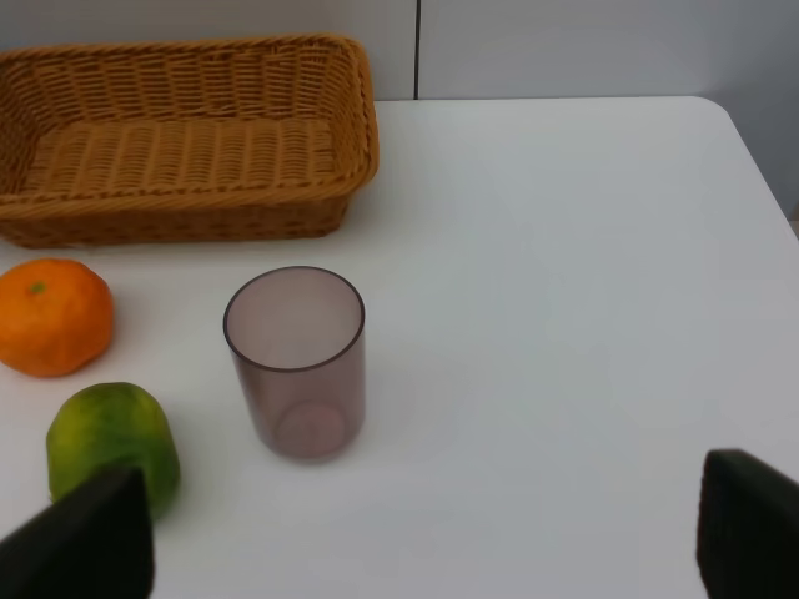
Would the translucent purple cup go between two walls 0.12 meters apart?
(1) Yes
(2) No
-> 1
Give the true size of the translucent purple cup along its longest axis.
(1) 0.105 meters
(2) 0.056 meters
-> 1
What's the camera's distance to the tan basket?
(1) 1.098 meters
(2) 0.649 meters
(3) 0.383 meters
(4) 1.858 meters
-> 2
